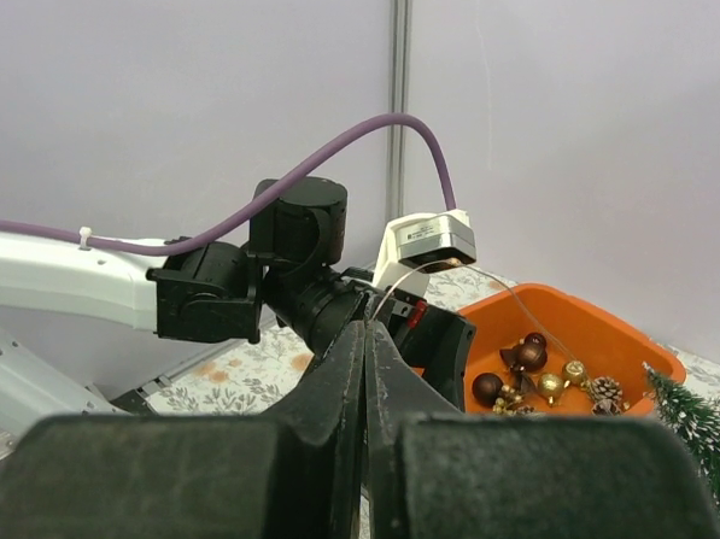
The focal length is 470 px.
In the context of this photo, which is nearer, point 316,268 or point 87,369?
point 316,268

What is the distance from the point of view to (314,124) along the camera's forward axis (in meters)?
0.90

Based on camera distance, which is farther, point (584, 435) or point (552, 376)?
point (552, 376)

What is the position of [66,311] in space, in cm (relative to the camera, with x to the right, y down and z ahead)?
(-22.0, 3.2, 35.6)

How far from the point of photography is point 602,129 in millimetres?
775

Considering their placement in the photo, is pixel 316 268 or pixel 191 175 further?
pixel 191 175

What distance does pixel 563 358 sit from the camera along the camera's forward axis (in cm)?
78.6

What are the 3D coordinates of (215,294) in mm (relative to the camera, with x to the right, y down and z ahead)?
(-106, 19, 347)

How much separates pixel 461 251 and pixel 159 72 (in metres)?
0.57

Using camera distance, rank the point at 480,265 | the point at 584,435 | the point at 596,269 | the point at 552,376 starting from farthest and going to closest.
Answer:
the point at 480,265 → the point at 596,269 → the point at 552,376 → the point at 584,435

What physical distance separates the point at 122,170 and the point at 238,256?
0.41 metres

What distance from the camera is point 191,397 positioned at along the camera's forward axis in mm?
742

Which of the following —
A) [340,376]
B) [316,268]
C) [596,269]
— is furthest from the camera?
[596,269]

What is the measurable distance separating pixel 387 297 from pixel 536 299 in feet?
1.99

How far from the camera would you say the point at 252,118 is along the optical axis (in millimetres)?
804

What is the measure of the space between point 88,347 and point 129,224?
8.07 inches

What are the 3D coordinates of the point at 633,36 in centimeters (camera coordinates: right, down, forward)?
(41.2, -35.0, 69.6)

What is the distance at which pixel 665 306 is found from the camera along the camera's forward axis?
816 mm

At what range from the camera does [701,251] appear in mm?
741

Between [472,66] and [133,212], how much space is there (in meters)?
0.66

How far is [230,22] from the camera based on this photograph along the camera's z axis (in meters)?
0.72

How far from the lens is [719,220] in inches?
27.88
